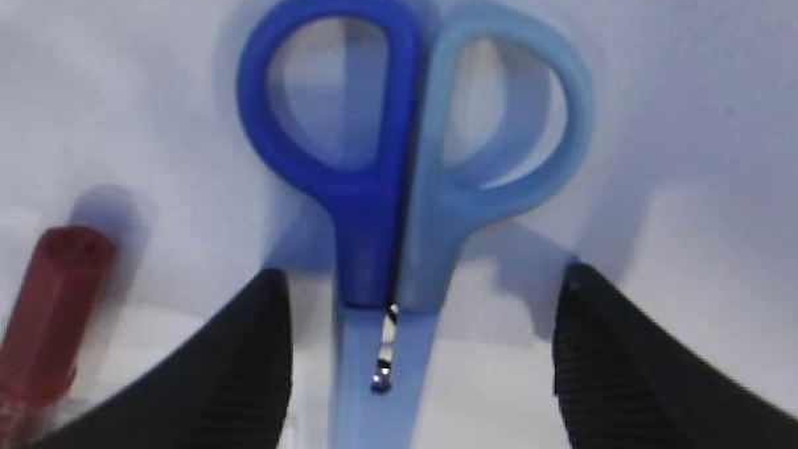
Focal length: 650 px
(1) To get the red glue pen at (x=72, y=260) straight ahead of the gripper, up or down in its camera view?
Solution: Up.
(2) The blue scissors at (x=403, y=219): nearer than 0.8 centimetres to the end effector's fingertips? True or false?
Solution: False.
(3) What's the horizontal offset of the red glue pen at (x=72, y=260) from the tool tip in this view? No need to be exact.
Solution: 6 centimetres left.
